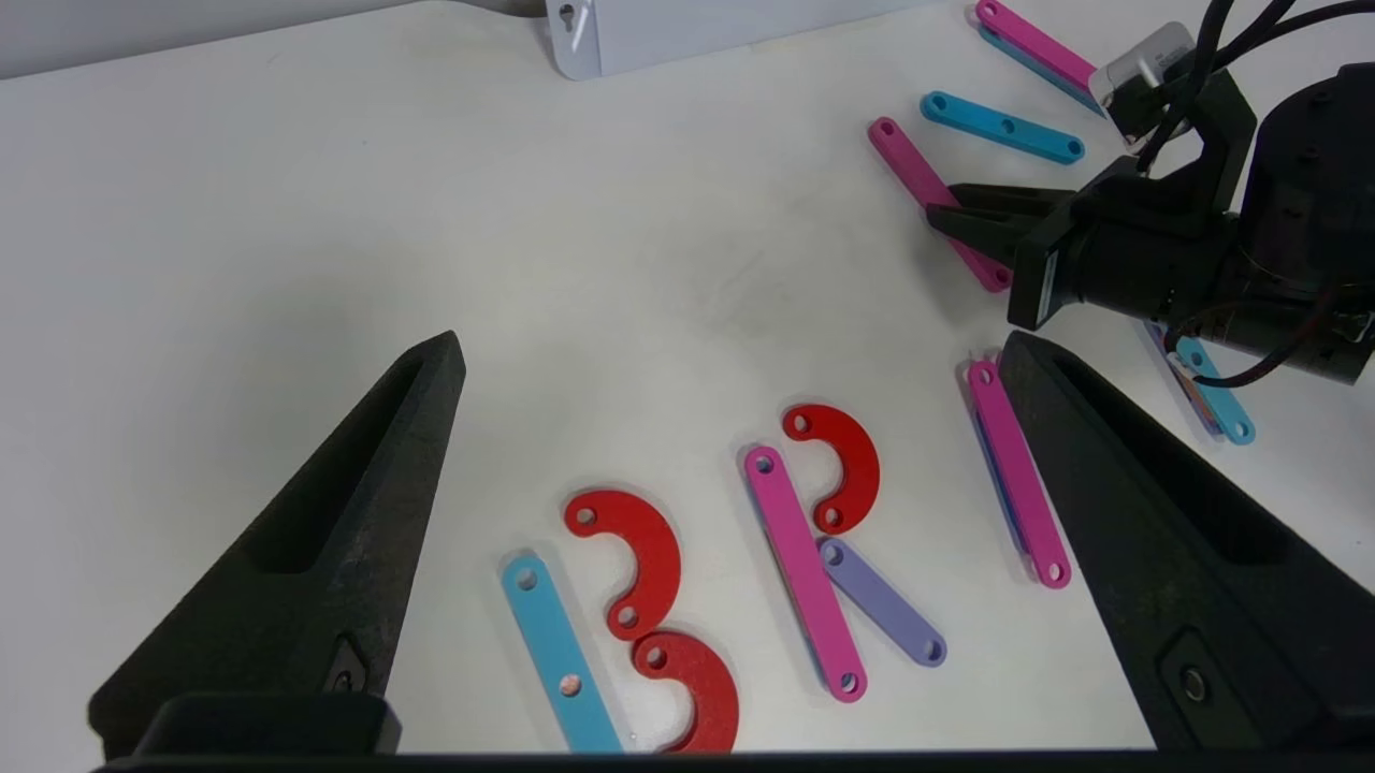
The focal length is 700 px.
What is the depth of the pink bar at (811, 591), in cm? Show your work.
True size ≈ 13.0 cm
Endpoints: (757, 448), (853, 702)
Size in the image = √((853 - 757)² + (702 - 448)²) = 272 px
Distance from the camera = focal length × true size / size in the image = 700 × 13.0 / 272 = 33.5 cm
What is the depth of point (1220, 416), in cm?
42.4
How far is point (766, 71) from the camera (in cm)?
42.0
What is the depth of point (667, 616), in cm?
33.1
